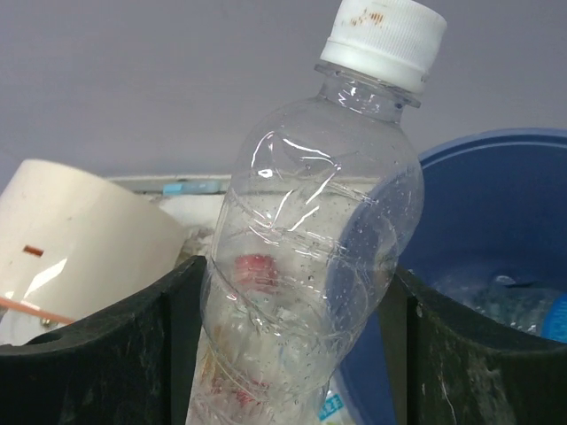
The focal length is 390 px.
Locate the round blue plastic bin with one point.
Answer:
(549, 204)

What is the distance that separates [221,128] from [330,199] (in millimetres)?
470

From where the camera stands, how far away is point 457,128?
457 millimetres

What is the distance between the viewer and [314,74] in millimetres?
419

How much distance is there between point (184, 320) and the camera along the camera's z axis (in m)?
0.12

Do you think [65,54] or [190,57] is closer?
[190,57]

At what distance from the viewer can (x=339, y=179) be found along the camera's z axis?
0.12 metres

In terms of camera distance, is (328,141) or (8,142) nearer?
(328,141)

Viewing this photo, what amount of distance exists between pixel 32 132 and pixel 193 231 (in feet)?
1.09

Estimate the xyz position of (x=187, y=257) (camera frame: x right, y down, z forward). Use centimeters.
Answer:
(-16.2, 7.6, 66.4)

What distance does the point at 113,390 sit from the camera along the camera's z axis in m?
0.08

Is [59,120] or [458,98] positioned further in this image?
[59,120]

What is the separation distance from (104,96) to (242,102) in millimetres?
202

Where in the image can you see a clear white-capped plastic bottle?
[310, 204]

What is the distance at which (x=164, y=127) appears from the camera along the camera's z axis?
591mm

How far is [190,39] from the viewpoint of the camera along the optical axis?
1.335 ft

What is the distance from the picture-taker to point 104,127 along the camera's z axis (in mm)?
628

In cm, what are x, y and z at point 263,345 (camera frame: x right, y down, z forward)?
(-0.6, 4.3, 12.3)

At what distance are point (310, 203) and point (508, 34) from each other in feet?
1.04
